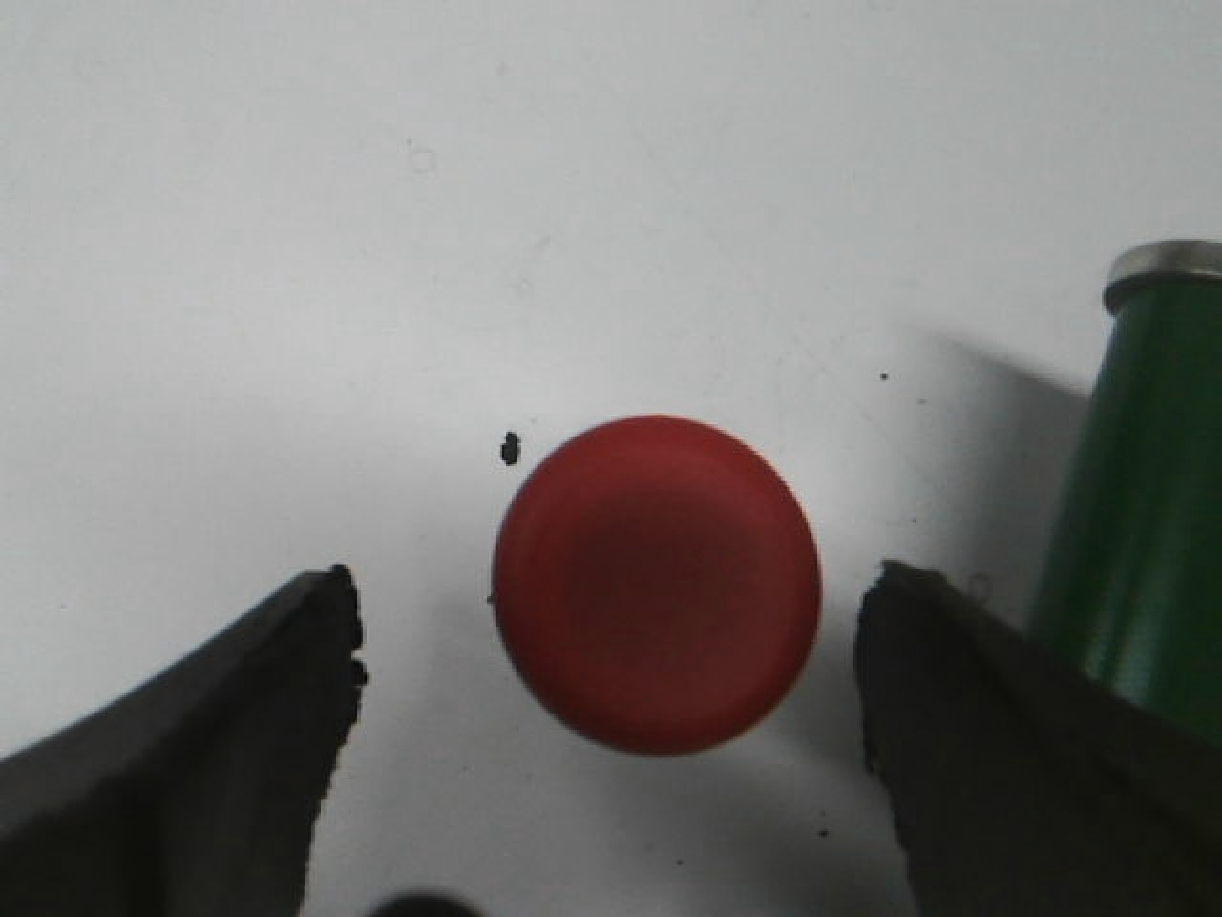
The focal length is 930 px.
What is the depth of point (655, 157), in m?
0.20
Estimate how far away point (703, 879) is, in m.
0.17
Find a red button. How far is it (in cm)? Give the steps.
Pixel: (655, 568)
Opposite edges: (538, 467), (775, 703)
Size in pixels = √((775 - 538)² + (703 - 467)²) = 334 px
Physical size ≈ 3.8 cm
Depth = focal length · physical size / size in pixels = 930 · 3.8 / 334 = 10.6 cm
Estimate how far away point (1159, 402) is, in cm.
12.4
